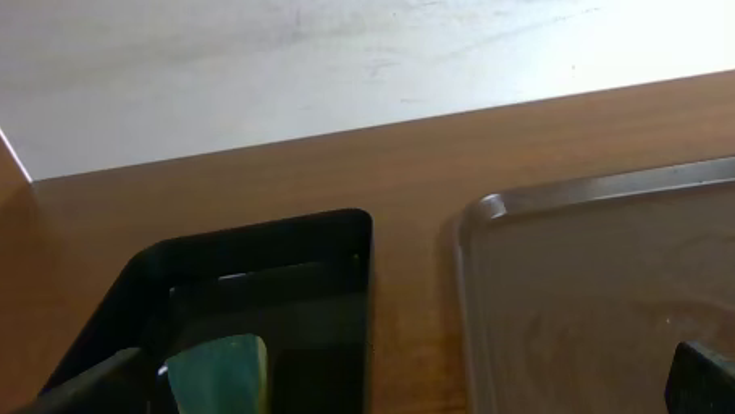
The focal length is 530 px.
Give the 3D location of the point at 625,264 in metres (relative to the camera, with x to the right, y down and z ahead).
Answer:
(0.173, 0.039, 0.337)

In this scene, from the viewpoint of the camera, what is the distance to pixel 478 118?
0.587 m

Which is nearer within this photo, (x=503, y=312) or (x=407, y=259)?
(x=503, y=312)

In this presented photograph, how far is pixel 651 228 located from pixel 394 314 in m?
0.193

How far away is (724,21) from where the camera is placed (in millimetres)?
525

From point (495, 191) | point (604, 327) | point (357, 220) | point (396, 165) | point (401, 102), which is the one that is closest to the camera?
point (604, 327)

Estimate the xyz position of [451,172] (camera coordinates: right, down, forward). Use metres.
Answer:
(0.081, -0.033, 0.497)

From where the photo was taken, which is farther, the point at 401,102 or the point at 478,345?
the point at 401,102

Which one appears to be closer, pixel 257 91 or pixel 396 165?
pixel 396 165

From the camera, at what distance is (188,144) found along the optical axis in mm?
677

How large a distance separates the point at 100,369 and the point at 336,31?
54.0cm

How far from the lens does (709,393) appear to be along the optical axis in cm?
8.1

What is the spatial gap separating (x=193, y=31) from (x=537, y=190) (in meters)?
0.420

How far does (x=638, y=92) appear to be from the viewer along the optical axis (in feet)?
1.813

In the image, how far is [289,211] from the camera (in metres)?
0.502

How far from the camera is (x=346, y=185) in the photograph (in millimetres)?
521

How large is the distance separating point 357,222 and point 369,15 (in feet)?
0.924

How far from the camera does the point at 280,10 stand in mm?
575

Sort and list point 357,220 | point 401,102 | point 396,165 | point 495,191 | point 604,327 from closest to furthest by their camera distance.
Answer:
1. point 604,327
2. point 357,220
3. point 495,191
4. point 396,165
5. point 401,102

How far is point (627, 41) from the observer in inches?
21.61

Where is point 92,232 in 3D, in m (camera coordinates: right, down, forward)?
(-0.277, 0.025, 0.559)

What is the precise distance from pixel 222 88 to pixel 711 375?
618mm

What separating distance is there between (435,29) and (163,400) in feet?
1.437
